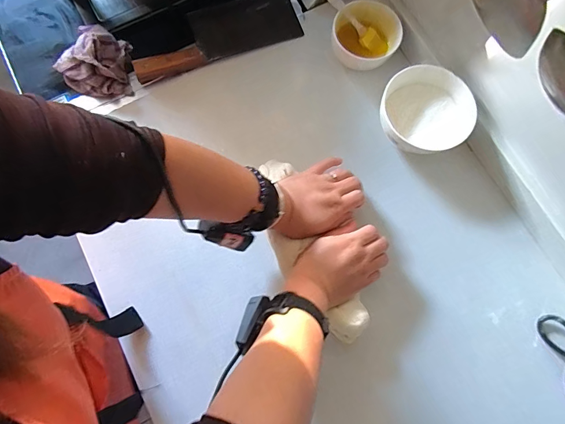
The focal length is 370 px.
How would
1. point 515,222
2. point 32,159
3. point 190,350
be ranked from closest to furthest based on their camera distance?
point 32,159 < point 190,350 < point 515,222

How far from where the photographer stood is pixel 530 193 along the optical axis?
1.860ft

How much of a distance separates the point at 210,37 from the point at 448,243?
502mm

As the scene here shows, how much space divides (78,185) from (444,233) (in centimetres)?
52.3

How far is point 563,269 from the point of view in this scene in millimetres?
572

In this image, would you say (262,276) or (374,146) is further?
(374,146)

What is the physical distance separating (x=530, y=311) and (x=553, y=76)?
0.36 m

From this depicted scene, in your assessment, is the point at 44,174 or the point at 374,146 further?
the point at 374,146

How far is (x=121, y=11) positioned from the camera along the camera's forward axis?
59.8cm

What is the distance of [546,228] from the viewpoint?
565mm

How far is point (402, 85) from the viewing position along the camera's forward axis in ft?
1.89

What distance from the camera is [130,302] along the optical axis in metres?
0.52

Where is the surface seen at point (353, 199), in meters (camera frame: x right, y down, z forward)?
(0.094, -0.018, 0.512)

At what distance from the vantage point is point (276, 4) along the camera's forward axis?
2.010 ft

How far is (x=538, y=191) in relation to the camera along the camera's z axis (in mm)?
557

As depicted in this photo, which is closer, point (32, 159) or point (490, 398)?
point (32, 159)

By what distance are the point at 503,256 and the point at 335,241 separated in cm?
26.9

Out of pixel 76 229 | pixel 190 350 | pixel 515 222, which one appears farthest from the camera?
pixel 515 222

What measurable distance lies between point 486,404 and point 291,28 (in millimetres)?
620

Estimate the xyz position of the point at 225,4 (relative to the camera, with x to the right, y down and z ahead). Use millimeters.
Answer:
(-99, -357, 605)

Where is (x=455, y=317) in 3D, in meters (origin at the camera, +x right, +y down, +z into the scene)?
(0.244, 0.148, 0.565)

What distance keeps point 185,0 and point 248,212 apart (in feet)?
1.42

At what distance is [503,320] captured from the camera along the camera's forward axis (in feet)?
1.84
